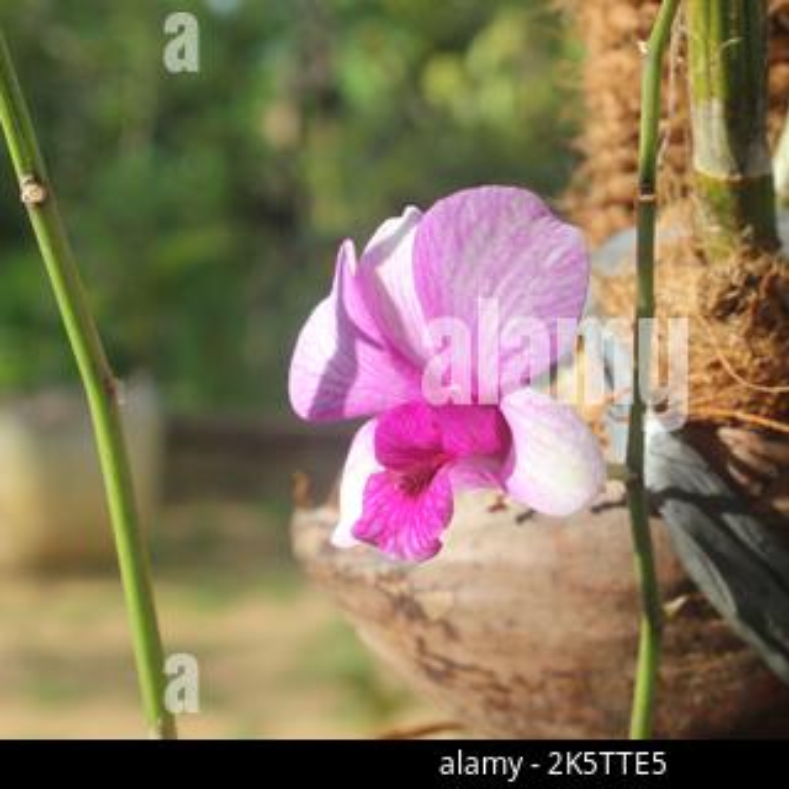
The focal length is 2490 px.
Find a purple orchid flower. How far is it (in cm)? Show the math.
Position in the image: (452, 400)
Edges: (408, 558), (491, 188)
Span in the image = √((491 - 408)² + (558 - 188)²) = 379 px
Actual span ≈ 6.5 cm
Distance = focal length · actual span / span in the image = 2490 · 6.5 / 379 = 42.7 cm
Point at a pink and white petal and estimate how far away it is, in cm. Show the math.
Position in the image: (501, 274)
Edges: (462, 191), (546, 366)
Span in the image = √((546 - 462)² + (366 - 191)²) = 194 px
Actual span ≈ 3.3 cm
Distance = focal length · actual span / span in the image = 2490 · 3.3 / 194 = 42.4 cm
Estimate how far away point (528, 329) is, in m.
0.421
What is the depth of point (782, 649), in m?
0.544
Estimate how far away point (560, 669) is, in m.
0.570
